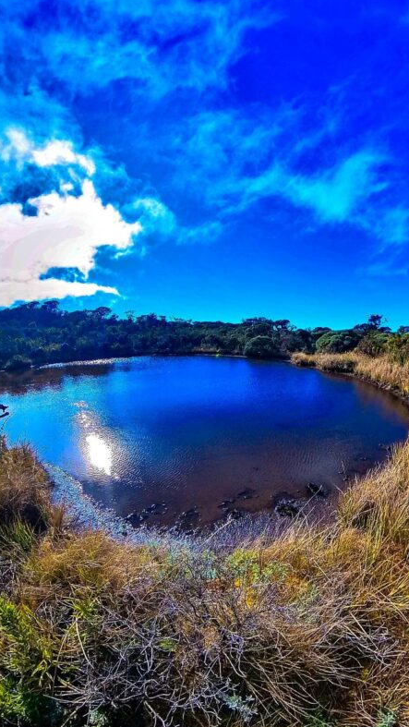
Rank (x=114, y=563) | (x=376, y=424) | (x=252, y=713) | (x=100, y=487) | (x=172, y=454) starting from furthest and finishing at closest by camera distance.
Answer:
(x=376, y=424) → (x=172, y=454) → (x=100, y=487) → (x=114, y=563) → (x=252, y=713)

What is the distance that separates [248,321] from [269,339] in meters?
14.5

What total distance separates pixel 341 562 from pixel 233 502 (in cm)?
259

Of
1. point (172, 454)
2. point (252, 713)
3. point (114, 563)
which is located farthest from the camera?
point (172, 454)

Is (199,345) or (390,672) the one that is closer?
(390,672)

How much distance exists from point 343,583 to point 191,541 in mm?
2185

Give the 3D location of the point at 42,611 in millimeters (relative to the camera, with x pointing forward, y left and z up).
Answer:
(2637, 1275, -1958)

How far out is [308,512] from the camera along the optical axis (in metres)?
5.09

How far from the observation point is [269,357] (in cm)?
2264

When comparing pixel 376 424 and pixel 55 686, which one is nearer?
pixel 55 686

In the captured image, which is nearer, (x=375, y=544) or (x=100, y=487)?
(x=375, y=544)

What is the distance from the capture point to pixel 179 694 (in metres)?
2.05

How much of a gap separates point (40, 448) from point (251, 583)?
648 cm

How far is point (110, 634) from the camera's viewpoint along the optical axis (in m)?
2.30

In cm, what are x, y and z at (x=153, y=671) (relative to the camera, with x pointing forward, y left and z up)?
(207, 31, -190)

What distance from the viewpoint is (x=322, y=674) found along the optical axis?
2.12 meters

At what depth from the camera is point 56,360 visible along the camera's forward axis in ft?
75.9

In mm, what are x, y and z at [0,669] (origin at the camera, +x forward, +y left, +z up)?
(2299, 1404, -2111)

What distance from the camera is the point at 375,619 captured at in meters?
2.46

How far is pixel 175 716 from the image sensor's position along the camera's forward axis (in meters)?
2.02

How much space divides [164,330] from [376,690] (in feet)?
99.8

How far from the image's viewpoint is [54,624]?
2.46 meters

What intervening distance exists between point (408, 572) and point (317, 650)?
4.32 feet
